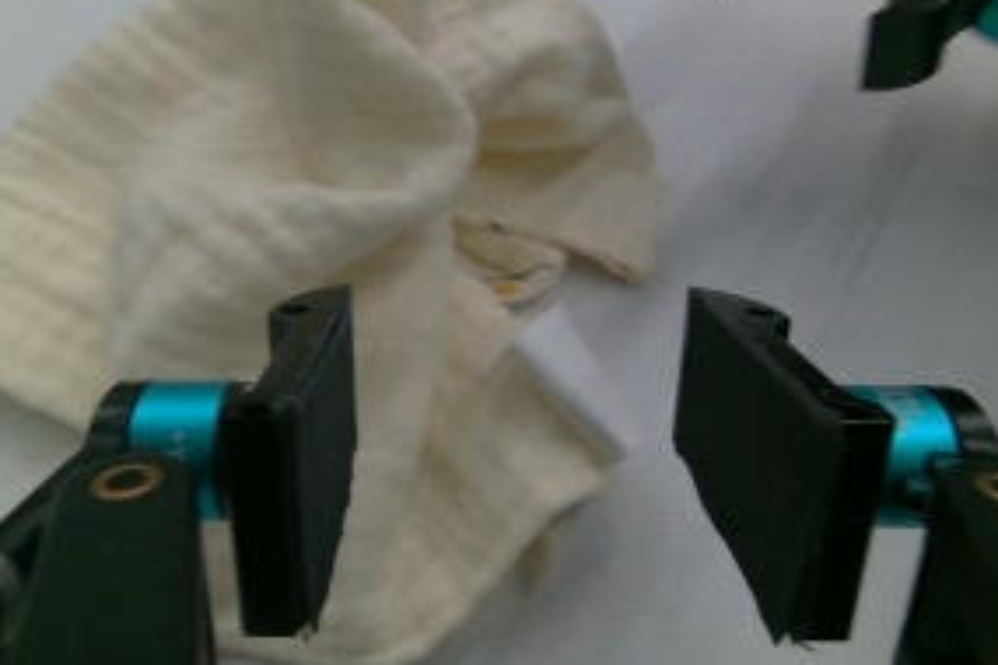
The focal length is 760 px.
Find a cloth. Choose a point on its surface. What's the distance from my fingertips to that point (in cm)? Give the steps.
Where the fingertips would meet: at (510, 361), depth: about 11.4 cm
Cloth: at (348, 120), depth: about 15.0 cm
Ahead = object depth - fingertip depth = 15.0 - 11.4 = 3.6 cm
Right of the fingertips: about -2.9 cm
Down from the fingertips: about -4.5 cm
Straight-line distance = sqrt(ahead^2 + right^2 + down^2) = sqrt(3.6^2 + (-2.9)^2 + (-4.5)^2) = 6.5 cm
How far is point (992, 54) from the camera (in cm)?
30.2
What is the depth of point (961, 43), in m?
0.30
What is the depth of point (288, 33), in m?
0.14
